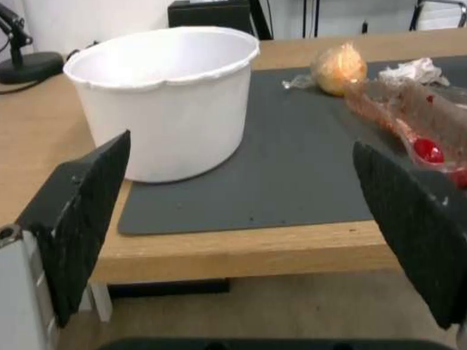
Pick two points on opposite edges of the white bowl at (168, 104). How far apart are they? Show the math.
Actual size ≈ 18.0 cm
Edge pixels: (86, 118), (247, 92)
Size in pixels = sqrt((247 - 86)^2 + (118 - 92)^2) = 163 px
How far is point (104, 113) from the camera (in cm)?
29.4
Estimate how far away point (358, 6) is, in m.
3.04
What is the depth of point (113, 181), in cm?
11.1
